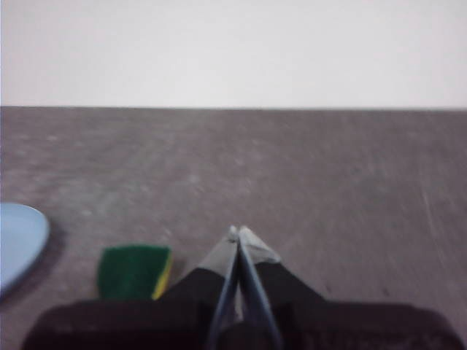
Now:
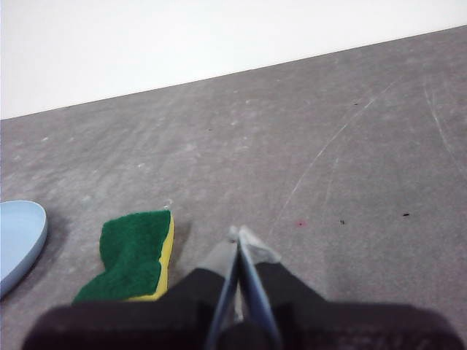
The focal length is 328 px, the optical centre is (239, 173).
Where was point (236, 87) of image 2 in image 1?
[245, 124]
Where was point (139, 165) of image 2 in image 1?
[142, 188]
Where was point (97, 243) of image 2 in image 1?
[93, 264]
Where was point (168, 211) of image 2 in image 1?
[167, 248]
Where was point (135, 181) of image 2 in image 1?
[137, 205]
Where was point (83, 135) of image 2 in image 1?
[91, 142]
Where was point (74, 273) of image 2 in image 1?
[67, 292]
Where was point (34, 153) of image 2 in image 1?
[40, 152]
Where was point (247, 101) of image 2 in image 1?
[255, 142]
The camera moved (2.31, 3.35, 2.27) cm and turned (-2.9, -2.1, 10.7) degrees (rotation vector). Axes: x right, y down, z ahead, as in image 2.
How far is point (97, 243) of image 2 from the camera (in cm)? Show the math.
Match in image 1: (93, 264)
Lens distortion: small
Corrected for the turn = (93, 264) rotated by (2.9, 2.1, -10.7) degrees = (126, 269)
Disparity in x = 126 − 97 = 29 px
Pixels from centre = 126 − 239 = -113 px
Depth = (focal length × move right − pixels from centre × move ahead) / disparity = (328 × 2.31 − (-113) × 2.27) / 29 = (757.68 − (-256.51)) / 29 = 1014.19 / 29 = 35.0 cm
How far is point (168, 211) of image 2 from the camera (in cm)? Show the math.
Match in image 1: (167, 248)
Lens distortion: small
Corrected for the turn = (167, 248) rotated by (2.9, 2.1, -10.7) degrees = (193, 241)
Disparity in y = 241 − 211 = 30 px
Pixels from centre = 241 − 173 = 68 px
Depth = (focal length × move down − pixels from centre × move ahead) / disparity = (328 × 3.35 − 68 × 2.27) / 30 = (1098.8 − 154.36) / 30 = 944.44 / 30 = 31.5 cm
